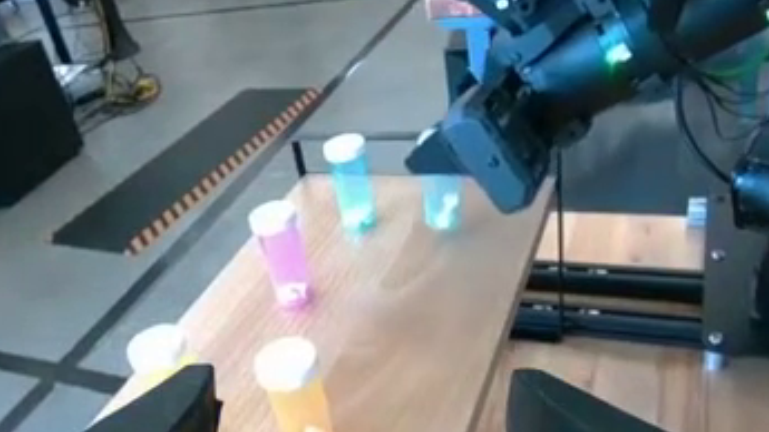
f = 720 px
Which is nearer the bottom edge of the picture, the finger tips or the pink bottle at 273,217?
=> the finger tips
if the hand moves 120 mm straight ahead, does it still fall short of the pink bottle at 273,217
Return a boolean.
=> true
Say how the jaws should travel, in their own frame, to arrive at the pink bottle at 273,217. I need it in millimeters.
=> left by 32 mm; down by 53 mm; forward by 302 mm
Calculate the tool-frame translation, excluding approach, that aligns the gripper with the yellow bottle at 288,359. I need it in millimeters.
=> left by 20 mm; down by 81 mm
